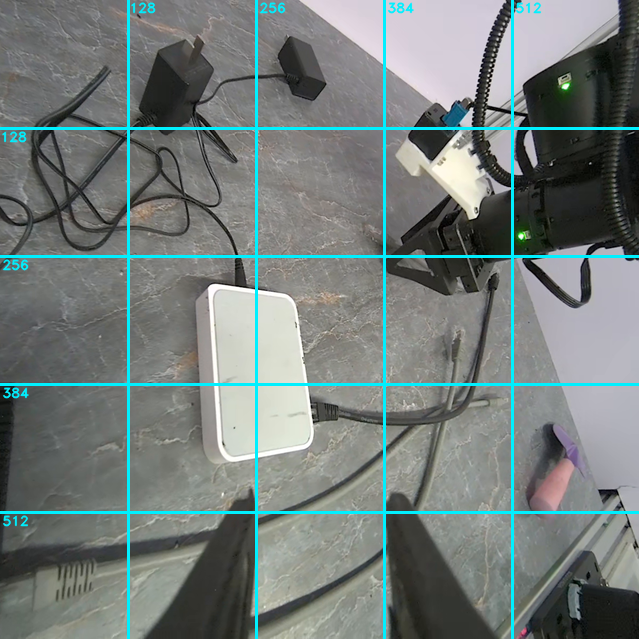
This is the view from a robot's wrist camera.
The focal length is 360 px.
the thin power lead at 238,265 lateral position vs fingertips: Left 54 millimeters
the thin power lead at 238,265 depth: 275 millimeters
